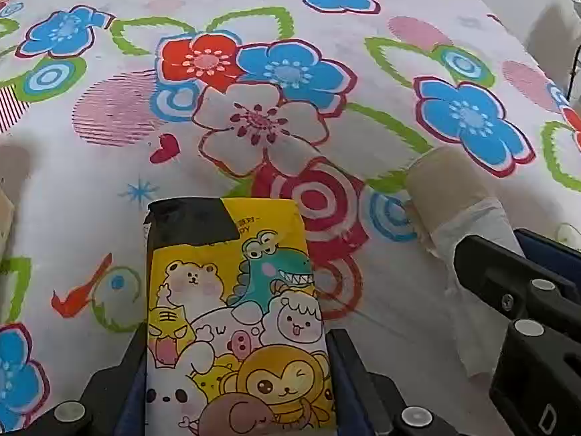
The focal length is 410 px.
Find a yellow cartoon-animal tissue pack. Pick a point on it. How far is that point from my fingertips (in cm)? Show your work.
Where the fingertips would meet: pixel (238, 336), depth ≈ 13.1 cm
Yellow cartoon-animal tissue pack: pixel (236, 361), depth ≈ 10.0 cm
Forward = object depth - fingertip depth = 10.0 - 13.1 = -3.1 cm
Right of the fingertips ≈ 0.0 cm
Down from the fingertips ≈ -0.2 cm
Straight-line distance = √(forward² + right² + down²) = √((-3.1)² + 0.0² + (-0.2)²) = 3.1 cm
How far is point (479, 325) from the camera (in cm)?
12.8
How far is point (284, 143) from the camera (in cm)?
19.2
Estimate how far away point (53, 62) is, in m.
0.241
